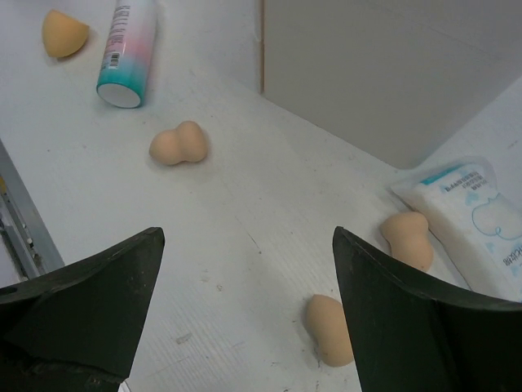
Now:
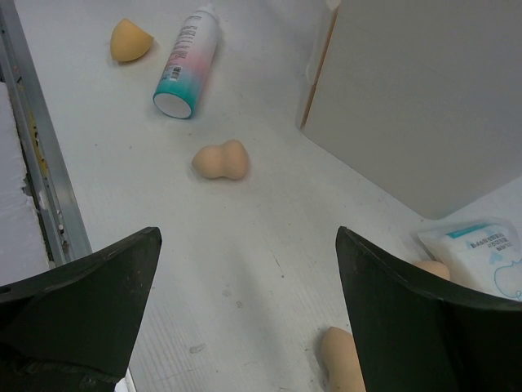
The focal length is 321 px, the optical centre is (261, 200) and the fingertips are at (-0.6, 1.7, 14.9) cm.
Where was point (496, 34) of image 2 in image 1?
out of view
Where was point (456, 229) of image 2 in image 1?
[430, 175]
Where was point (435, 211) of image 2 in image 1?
[408, 160]
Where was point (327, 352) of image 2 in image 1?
[313, 320]
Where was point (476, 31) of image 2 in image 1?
out of view
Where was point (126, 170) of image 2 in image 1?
[85, 171]
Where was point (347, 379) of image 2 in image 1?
[333, 343]
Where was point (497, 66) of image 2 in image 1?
out of view
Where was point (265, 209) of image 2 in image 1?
[233, 187]
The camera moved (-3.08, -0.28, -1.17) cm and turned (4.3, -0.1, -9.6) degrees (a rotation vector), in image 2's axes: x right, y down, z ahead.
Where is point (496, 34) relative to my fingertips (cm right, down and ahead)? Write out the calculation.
In image 1: out of view, so can't triangulate
Depth by eye ~ 17.3 cm
Right of the camera ~ 12.9 cm
Down from the camera ~ -9.1 cm
Offset = (right, down, depth) - fingertips = (12.9, -9.1, 17.3) - (-0.6, 1.7, 14.9) = (13.5, -10.8, 2.4) cm
Between the fingers? no
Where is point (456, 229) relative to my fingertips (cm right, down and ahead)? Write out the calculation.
In image 1: (430, 175)
Lens distortion: small
Corrected for the turn = (430, 175) rotated by (-4.3, 0.1, 9.6) degrees = (431, 228)
Disparity in x = 431 - 456 = -25 px
Pixels from centre = 431 - 261 = 170 px
Depth = (focal length * move right - pixels from centre * move ahead) / disparity = (321 * (-3.08) - 170 * (-1.17)) / (-25) = (-988.68 - (-198.9)) / (-25) = -789.78 / (-25) = 31.6 cm
Right of the camera ~ 19.5 cm
Down from the camera ~ 2.8 cm
Offset = (right, down, depth) - fingertips = (19.5, 2.8, 31.6) - (-0.6, 1.7, 14.9) = (20.1, 1.1, 16.7) cm
Between the fingers? no
